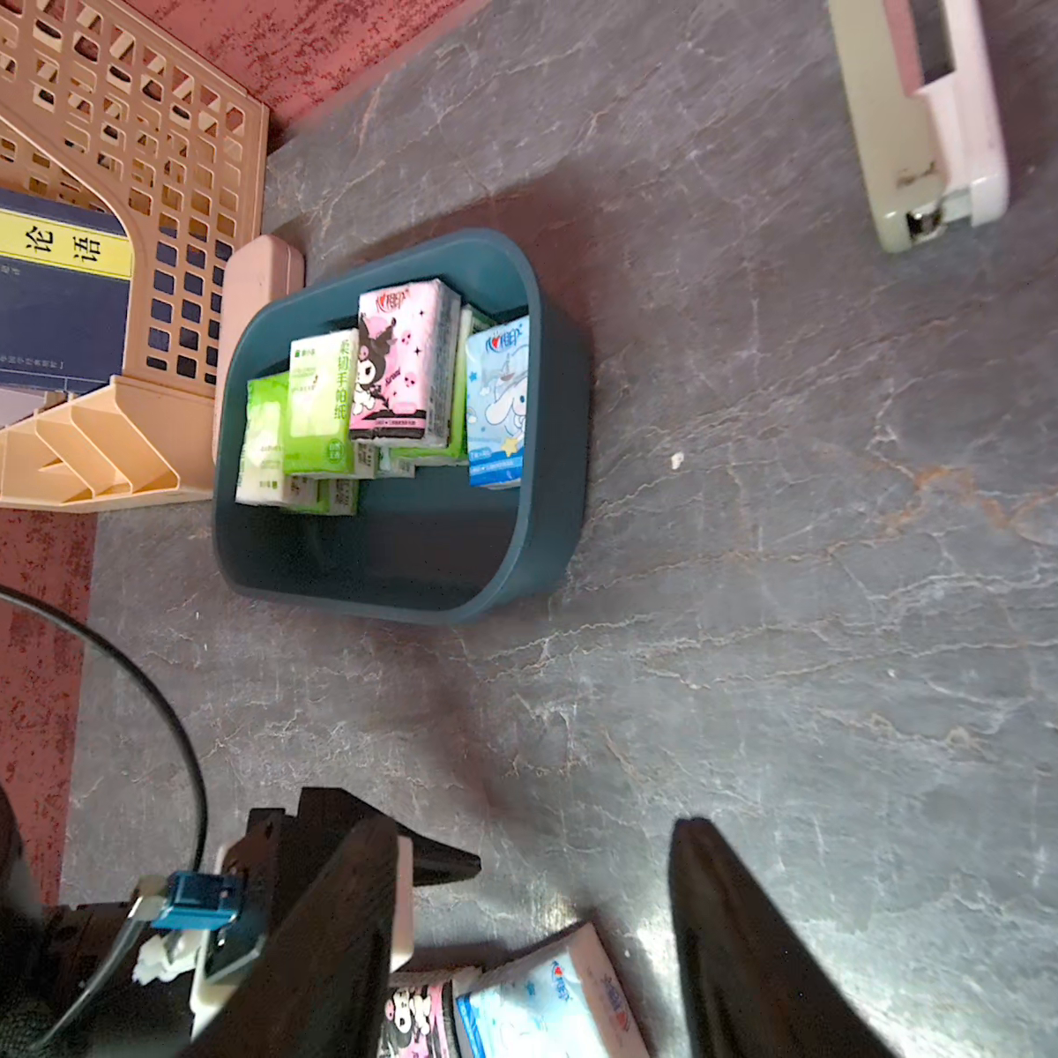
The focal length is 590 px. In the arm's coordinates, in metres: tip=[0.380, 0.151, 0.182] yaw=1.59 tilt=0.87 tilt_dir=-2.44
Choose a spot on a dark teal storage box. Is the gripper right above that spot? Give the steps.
Dark teal storage box: at (549, 514)
Spot straight below the gripper: (789, 723)
Gap right in the image ~ -0.078 m
Gap up in the image ~ 0.078 m
Image right, in the arm's axes = (cos(yaw), sin(yaw)) = (cos(1.59), sin(1.59)) = (-0.019, 1.000)
Image up, in the arm's axes = (-sin(yaw), cos(yaw)) = (-1.000, -0.019)
Move = gap right * image right + gap up * image up = -0.078 * (-0.019, 1.000) + 0.078 * (-1.000, -0.019) = (-0.077, -0.079) m
Goal = tip + move = (0.380, 0.151) + (-0.077, -0.079) = (0.303, 0.072) m
Distance to move = sqrt((-0.077)**2 + (-0.079)**2) = 0.110 m
Lined up (within 0.02 m)? 0.110 >= 0.02, so no
